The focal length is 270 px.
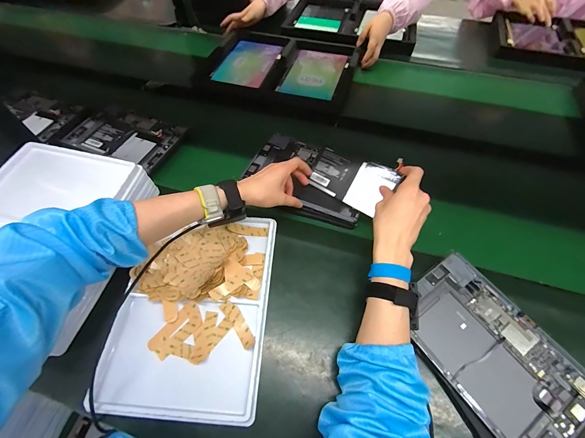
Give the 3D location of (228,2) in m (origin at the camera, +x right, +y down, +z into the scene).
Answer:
(-0.231, -0.780, 0.973)

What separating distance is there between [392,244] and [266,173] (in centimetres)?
23.3

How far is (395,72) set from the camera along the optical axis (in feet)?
2.763

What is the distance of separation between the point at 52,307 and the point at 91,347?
0.730 ft

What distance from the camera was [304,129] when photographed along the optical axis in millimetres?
713

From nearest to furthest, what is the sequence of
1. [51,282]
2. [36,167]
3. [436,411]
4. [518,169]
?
1. [51,282]
2. [436,411]
3. [36,167]
4. [518,169]

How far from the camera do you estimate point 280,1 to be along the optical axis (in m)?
0.906

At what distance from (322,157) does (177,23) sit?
86.2 cm

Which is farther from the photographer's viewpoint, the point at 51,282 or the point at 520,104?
the point at 520,104

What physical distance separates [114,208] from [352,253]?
0.384 m

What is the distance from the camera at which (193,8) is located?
0.975 m

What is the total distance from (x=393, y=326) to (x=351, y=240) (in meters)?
0.201

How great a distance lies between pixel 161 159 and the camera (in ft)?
2.022

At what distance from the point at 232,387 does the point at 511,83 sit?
1.080 metres

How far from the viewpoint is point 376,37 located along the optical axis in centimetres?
78.4

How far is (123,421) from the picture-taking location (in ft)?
1.256

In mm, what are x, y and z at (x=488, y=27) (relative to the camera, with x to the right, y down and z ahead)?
(732, -716, 1007)

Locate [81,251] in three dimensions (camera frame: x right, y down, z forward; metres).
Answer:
(-0.244, 0.038, 0.313)

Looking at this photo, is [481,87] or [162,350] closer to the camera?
[162,350]

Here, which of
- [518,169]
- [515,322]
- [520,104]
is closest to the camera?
[515,322]

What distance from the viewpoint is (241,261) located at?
0.477 m

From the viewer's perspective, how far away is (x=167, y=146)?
2.077 feet

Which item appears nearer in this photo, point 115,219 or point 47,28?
point 115,219
